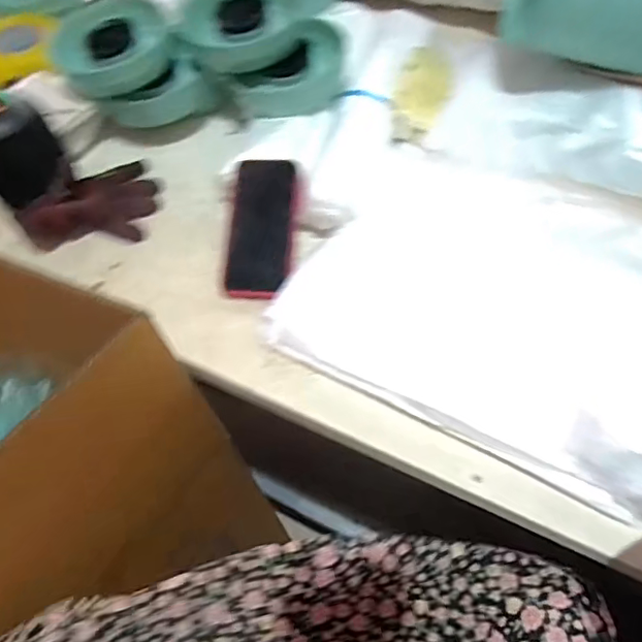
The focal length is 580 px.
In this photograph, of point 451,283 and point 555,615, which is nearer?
point 555,615

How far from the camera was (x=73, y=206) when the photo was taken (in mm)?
688

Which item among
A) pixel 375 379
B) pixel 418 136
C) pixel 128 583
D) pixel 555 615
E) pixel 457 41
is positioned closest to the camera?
pixel 555 615

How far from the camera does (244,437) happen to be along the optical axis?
0.948 meters

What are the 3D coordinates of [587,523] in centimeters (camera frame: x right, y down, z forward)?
(22.4, 17.0, 48.7)

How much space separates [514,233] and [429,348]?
162 millimetres

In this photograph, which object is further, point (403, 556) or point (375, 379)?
point (375, 379)

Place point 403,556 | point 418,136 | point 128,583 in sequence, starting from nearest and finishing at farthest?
1. point 403,556
2. point 128,583
3. point 418,136

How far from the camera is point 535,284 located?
0.606 metres

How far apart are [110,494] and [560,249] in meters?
0.525

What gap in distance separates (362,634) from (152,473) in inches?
10.33

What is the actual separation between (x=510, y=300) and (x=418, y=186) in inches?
6.96

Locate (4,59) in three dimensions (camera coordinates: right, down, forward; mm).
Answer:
(-483, -400, 885)

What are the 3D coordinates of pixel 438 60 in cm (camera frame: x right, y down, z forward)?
(15.7, -34.9, 77.7)

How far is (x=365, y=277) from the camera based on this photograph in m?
0.636

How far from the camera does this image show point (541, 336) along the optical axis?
1.899 ft

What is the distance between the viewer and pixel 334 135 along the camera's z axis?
72.9 cm

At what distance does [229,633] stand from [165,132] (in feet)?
2.074

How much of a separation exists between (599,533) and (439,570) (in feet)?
0.448

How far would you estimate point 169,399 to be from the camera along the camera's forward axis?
573 millimetres

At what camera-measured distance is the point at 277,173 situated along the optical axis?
0.681m

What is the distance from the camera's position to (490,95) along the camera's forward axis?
2.354 ft

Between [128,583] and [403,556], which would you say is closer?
[403,556]
